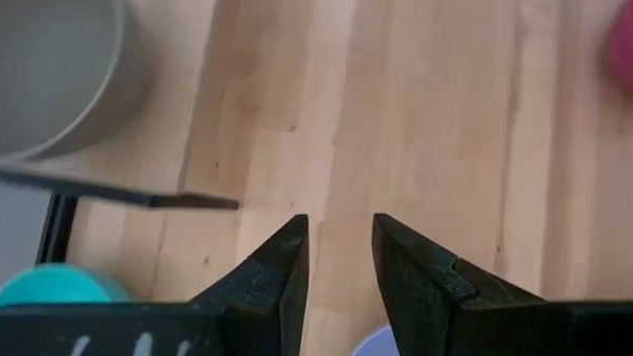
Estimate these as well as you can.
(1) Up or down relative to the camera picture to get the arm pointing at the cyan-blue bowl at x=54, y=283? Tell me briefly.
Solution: Down in the wrist-cam view.
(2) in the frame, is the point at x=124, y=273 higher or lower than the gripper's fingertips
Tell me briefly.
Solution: The point at x=124, y=273 is lower in the frame.
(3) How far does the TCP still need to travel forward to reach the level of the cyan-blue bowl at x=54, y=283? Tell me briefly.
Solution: 19.7 cm from the fingertips.
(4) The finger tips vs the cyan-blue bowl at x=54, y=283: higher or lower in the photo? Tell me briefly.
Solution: In the photo, the finger tips appear higher than the cyan-blue bowl at x=54, y=283.
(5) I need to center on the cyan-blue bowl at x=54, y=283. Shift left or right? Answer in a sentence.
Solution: The answer is left.
